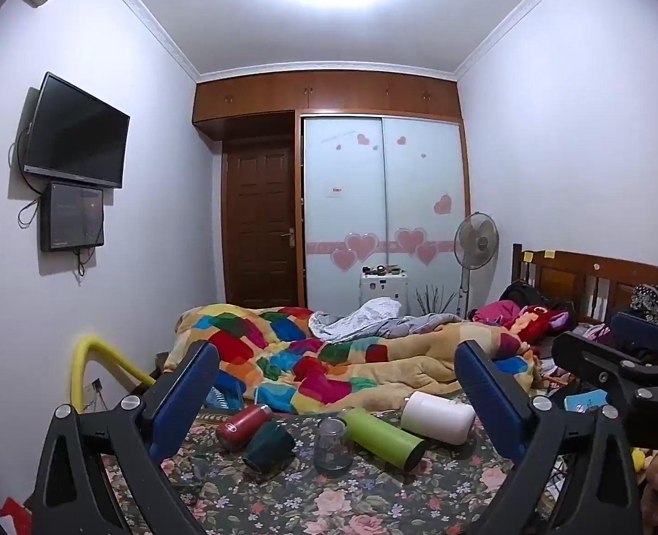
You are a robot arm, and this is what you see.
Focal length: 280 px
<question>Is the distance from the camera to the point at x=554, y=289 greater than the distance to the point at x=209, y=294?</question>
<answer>No</answer>
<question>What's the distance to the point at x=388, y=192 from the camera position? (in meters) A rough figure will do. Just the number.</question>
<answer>2.3</answer>
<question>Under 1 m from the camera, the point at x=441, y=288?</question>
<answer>No</answer>
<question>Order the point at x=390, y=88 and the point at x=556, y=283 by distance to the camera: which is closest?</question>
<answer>point at x=556, y=283</answer>
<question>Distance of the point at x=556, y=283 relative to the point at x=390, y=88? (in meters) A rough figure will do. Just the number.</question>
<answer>2.1</answer>
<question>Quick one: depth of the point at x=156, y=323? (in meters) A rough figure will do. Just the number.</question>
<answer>1.7</answer>
